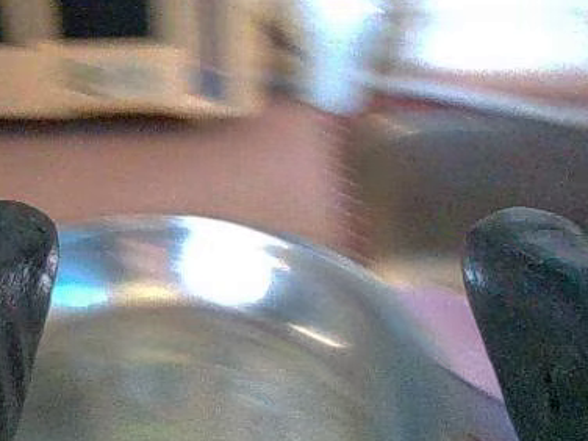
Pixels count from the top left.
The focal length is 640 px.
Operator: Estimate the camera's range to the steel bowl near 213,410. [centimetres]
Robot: It's 20.7 centimetres away.
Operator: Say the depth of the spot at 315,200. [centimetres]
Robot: I'd estimate 32.7 centimetres.
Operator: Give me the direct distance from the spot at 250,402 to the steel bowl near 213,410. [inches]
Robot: 0.5 inches or so.
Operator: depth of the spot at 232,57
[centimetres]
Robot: The spot at 232,57 sits about 36.6 centimetres away.
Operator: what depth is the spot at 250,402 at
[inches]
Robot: Around 8.3 inches.
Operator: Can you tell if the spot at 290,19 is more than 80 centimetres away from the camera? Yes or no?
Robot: No
